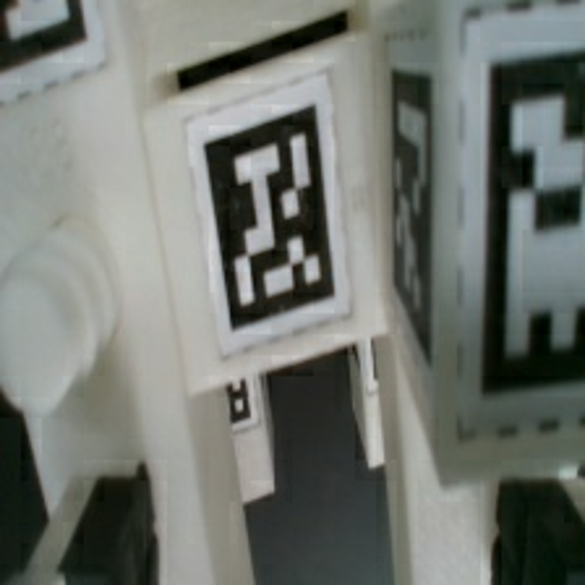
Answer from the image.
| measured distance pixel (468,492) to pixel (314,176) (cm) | 4.3 |
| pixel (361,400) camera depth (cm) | 16.5 |
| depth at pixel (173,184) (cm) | 7.3 |
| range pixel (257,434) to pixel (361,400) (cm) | 4.3 |
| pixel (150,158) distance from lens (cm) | 7.2 |
